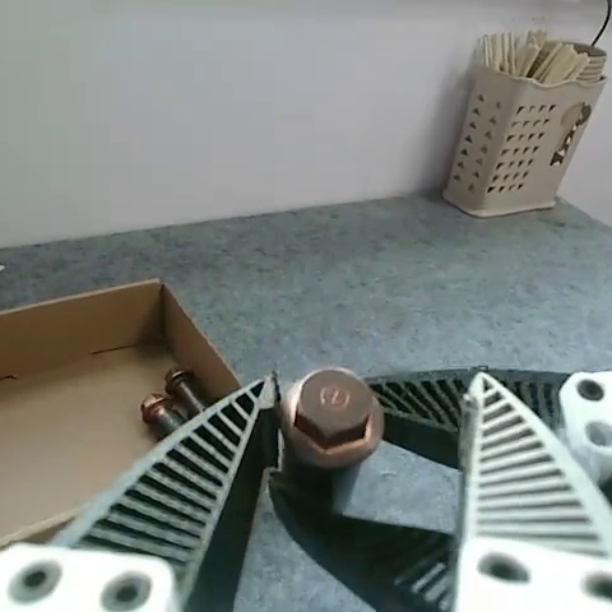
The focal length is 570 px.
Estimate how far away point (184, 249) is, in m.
0.520
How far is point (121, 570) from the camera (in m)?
0.076
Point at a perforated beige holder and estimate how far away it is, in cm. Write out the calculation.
Position in the image: (522, 130)
Edge pixels: (505, 213), (538, 82)
Span in pixels = √((538 − 505)² + (213 − 82)²) = 135 px
Real span ≈ 15.5 cm
Depth = focal length × real span / span in pixels = 570 × 15.5 / 135 = 65.4 cm
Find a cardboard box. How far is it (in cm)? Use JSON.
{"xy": [23, 395], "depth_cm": 35.4}
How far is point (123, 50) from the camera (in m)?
0.438
